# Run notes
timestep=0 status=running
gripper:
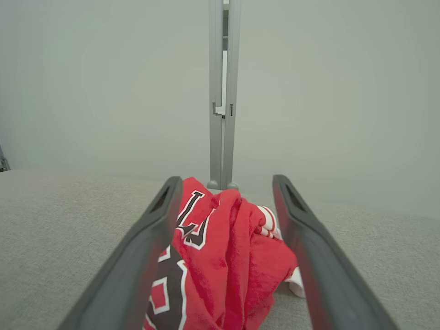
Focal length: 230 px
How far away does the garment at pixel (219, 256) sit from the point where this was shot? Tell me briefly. 17 centimeters or so.
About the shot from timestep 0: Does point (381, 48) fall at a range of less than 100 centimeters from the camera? Yes.
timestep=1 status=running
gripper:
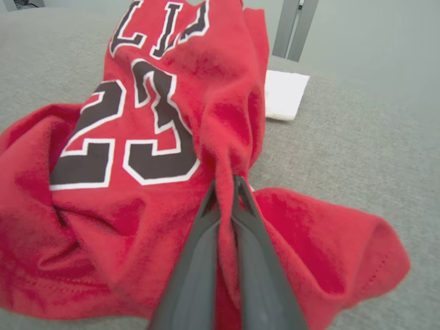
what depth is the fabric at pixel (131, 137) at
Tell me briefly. I'd say 13 centimeters.
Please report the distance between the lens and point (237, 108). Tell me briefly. That's 10 centimeters.
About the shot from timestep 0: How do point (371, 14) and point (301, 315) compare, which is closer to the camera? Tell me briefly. Point (301, 315), by the look of it.
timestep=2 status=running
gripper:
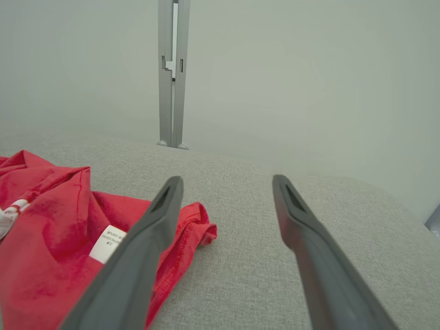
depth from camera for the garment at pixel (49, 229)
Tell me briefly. The depth is 19 centimeters.
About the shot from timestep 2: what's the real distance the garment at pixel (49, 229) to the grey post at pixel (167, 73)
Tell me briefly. My estimate is 57 centimeters.
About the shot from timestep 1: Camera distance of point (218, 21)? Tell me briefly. About 12 centimeters from the camera.
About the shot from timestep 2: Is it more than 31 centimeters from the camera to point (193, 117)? Yes.
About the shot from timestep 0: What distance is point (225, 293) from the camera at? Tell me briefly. About 15 centimeters from the camera.
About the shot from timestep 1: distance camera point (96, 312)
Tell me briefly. Point (96, 312) sits about 9 centimeters away.
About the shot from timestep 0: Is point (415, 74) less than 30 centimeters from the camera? No.
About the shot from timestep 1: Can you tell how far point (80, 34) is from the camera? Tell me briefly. Depth: 30 centimeters.
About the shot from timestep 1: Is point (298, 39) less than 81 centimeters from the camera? Yes.
